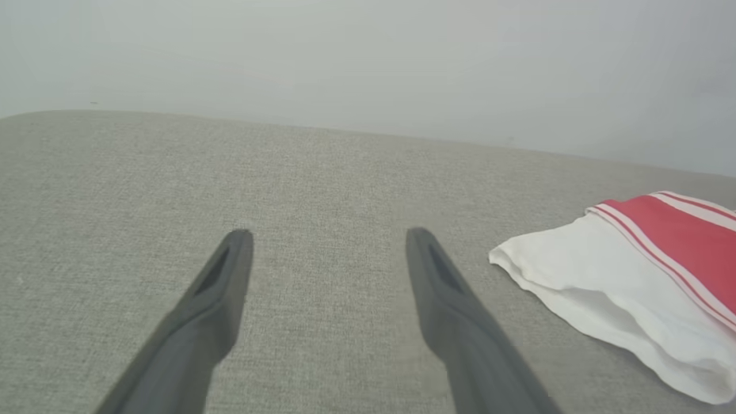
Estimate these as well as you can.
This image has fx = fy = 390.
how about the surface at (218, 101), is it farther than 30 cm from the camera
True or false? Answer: True
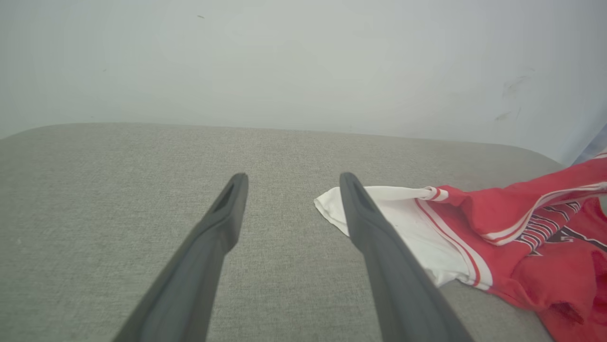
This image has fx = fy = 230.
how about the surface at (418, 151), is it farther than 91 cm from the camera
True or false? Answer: False
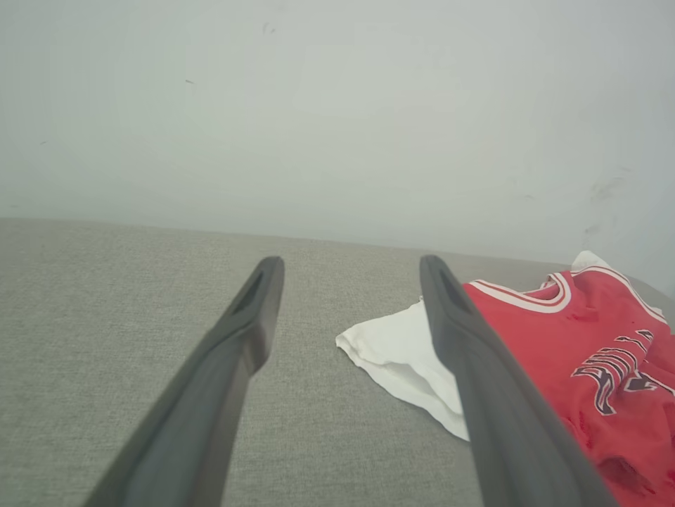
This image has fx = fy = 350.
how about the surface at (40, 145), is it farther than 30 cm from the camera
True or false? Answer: True
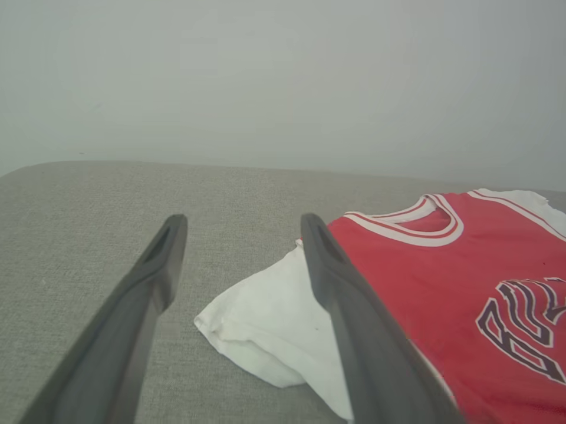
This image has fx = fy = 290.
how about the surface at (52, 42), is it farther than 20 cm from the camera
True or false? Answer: True
